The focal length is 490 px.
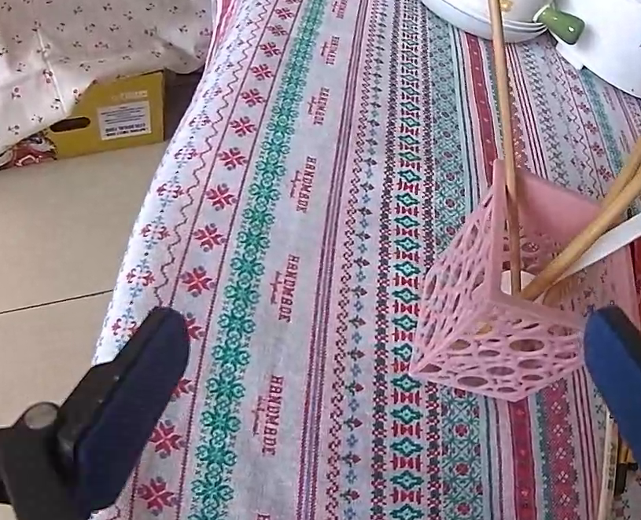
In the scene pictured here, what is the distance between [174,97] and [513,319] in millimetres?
585

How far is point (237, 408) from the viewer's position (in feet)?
0.743

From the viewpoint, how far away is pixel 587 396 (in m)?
0.264

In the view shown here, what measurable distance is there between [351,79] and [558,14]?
0.233 m

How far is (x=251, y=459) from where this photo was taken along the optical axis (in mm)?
215

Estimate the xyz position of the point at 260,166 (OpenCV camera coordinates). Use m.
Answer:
(-0.038, -0.058, 0.297)

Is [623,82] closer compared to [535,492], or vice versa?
[535,492]

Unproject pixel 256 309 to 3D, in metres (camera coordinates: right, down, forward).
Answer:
(-0.034, 0.026, 0.254)

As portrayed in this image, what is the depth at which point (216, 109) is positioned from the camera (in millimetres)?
313

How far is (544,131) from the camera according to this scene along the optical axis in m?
0.387

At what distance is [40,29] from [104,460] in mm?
587

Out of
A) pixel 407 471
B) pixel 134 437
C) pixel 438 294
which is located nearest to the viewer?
pixel 134 437

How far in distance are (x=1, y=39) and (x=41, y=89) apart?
0.085 meters

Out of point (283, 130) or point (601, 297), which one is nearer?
point (601, 297)

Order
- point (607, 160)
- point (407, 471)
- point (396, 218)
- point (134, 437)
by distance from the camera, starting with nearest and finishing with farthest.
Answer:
point (134, 437) < point (407, 471) < point (396, 218) < point (607, 160)

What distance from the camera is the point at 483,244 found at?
19.3 cm

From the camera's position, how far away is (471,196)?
0.327 metres

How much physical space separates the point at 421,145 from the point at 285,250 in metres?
0.138

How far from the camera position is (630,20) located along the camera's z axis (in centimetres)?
37.5

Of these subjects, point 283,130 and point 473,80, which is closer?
point 283,130

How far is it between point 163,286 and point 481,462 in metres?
0.191

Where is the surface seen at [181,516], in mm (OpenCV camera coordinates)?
(-66, 119, 193)

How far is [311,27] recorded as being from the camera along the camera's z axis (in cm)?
38.2
